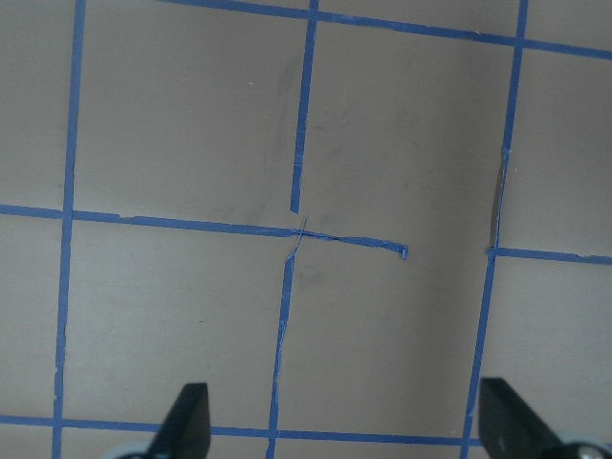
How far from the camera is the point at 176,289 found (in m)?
0.496

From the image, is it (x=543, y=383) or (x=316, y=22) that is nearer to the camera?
(x=316, y=22)

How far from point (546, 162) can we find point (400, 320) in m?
0.251

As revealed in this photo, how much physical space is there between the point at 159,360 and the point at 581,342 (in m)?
0.505

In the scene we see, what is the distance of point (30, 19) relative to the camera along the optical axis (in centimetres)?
45.6

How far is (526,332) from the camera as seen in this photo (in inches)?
21.03

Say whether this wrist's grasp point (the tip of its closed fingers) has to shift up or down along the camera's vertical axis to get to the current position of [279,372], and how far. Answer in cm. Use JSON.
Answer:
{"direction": "down", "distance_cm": 10.6}

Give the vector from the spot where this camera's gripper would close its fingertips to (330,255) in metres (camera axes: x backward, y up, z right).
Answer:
(-0.346, 0.030, 0.014)

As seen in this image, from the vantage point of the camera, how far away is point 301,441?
1.722 feet

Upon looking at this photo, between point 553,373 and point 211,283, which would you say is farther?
point 553,373

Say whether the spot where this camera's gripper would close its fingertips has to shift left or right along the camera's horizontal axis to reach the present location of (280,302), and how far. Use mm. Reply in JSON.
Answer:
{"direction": "left", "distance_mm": 43}

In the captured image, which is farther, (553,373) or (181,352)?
(553,373)

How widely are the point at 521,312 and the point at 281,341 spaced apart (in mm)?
288

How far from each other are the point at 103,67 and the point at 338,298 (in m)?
0.357

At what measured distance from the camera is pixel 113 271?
1.603 feet

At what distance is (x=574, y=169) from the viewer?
51.9cm

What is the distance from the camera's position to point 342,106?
49.1 cm

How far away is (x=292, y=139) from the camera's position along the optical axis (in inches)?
19.29

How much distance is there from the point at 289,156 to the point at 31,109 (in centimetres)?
27.6

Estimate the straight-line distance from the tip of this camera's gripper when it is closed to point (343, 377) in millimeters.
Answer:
380

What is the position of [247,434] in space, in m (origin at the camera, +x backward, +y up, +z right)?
(-0.519, -0.238, -0.070)

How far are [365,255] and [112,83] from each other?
0.332 metres

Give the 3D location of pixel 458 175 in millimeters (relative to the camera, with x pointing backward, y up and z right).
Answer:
(-509, 64, 173)

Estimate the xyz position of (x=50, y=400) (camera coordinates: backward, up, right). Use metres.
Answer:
(-0.496, -0.190, -0.289)

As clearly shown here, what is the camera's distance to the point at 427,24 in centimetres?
48.8
